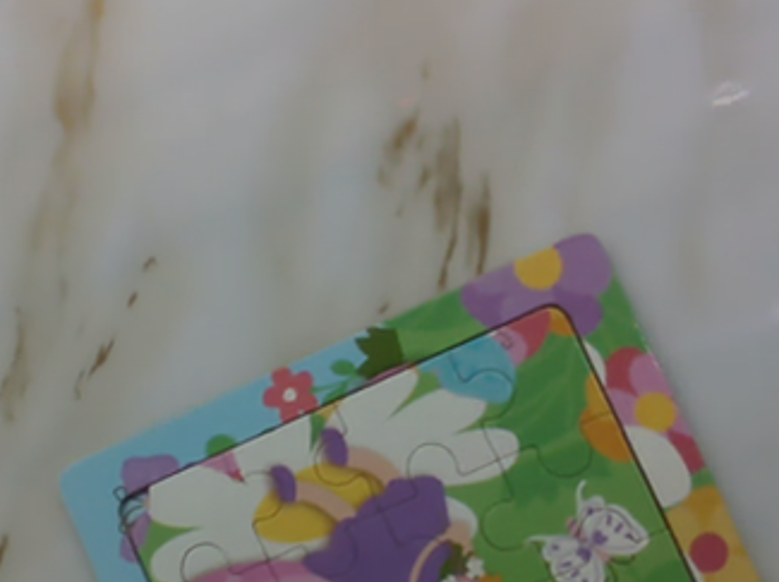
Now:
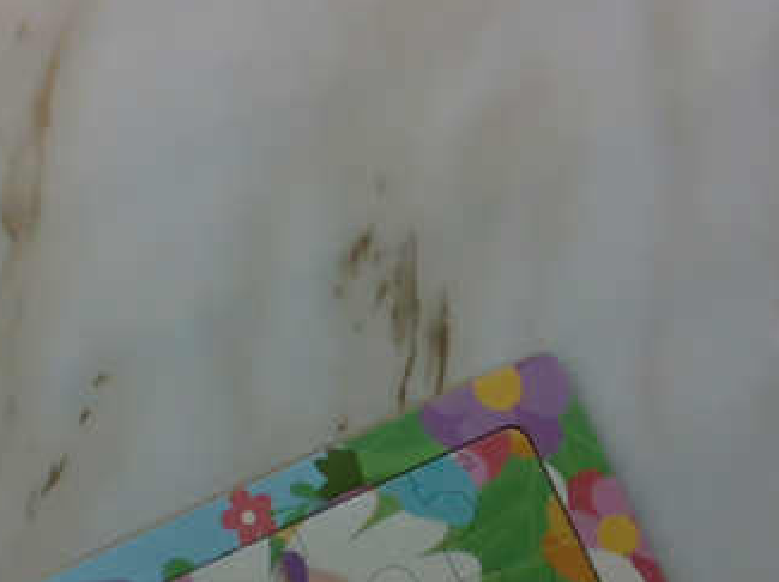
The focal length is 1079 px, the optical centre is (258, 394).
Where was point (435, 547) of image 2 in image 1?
[472, 424]
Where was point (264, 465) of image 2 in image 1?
[307, 345]
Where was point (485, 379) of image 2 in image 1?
[525, 259]
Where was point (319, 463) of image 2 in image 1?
[360, 341]
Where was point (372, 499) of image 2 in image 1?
[412, 377]
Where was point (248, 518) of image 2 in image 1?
[289, 396]
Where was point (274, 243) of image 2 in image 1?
[318, 130]
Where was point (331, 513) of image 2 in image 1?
[372, 391]
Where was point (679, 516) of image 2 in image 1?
[717, 396]
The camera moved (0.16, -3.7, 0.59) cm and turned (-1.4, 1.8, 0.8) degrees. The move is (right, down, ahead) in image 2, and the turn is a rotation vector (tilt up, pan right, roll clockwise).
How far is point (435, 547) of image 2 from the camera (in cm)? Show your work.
Match in image 1: (472, 424)
Lens distortion: small
Without the rotation = (472, 424) rotated by (1.4, -1.8, -0.8) degrees = (437, 395)
Parallax in y = 395 - 547 = -152 px
Pixels from centre = 395 - 394 = 1 px
Depth = (focal length * move down - pixels from centre * move ahead) / parallax = (1079 * (-3.7) - 1 * 0.59) / (-152) = (-3992.3 - 0.59) / (-152) = -3992.89 / (-152) = 26.3 cm
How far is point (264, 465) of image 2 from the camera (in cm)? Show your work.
Match in image 1: (307, 345)
Lens distortion: small
Without the rotation = (307, 345) rotated by (1.4, -1.8, -0.8) degrees = (272, 318)
Parallax in y = 318 - 465 = -147 px
Pixels from centre = 318 - 394 = -76 px
Depth = (focal length * move down - pixels from centre * move ahead) / parallax = (1079 * (-3.7) - (-76) * 0.59) / (-147) = (-3992.3 - (-44.84)) / (-147) = -3947.46 / (-147) = 26.9 cm
